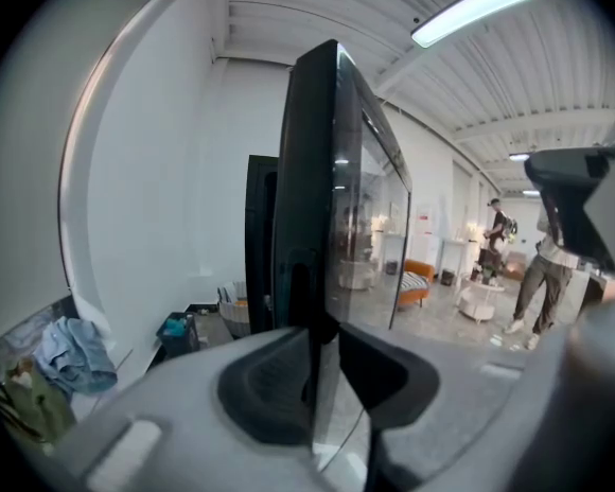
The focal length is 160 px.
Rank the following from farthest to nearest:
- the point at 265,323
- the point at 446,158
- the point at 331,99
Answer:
1. the point at 446,158
2. the point at 265,323
3. the point at 331,99

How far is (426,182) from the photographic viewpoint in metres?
2.122

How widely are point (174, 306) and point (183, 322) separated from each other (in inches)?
26.92

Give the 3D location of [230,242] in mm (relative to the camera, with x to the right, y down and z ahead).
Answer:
(-732, -35, 1457)

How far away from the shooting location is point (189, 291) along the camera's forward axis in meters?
1.357

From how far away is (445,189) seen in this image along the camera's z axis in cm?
231.5

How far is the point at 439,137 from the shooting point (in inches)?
82.03

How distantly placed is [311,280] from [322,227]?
0.112 ft

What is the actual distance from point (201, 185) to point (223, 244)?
0.596 metres

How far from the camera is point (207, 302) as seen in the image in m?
1.425

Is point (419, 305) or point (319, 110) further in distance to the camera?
point (419, 305)

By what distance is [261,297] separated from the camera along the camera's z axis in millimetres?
329

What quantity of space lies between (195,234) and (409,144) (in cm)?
299.6

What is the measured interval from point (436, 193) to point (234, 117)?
313.7 centimetres

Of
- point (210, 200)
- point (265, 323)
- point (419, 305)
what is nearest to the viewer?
point (265, 323)

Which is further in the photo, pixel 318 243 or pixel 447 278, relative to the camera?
pixel 447 278

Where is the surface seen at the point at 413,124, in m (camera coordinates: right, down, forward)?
(1.650, -1.954, 1.882)

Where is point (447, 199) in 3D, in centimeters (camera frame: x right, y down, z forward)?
(267.2, -89.5, 237.5)

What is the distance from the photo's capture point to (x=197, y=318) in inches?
49.09

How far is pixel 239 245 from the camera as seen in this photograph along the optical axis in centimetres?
148.6

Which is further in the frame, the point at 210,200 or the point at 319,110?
the point at 210,200

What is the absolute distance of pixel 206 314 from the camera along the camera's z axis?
4.364 feet

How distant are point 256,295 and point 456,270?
3.443 m
